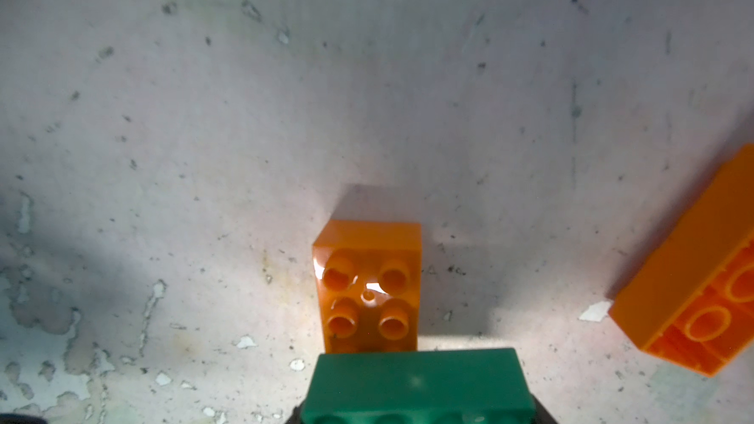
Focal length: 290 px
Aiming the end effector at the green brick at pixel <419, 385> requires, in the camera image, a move up.
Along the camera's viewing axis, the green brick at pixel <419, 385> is 79mm out.
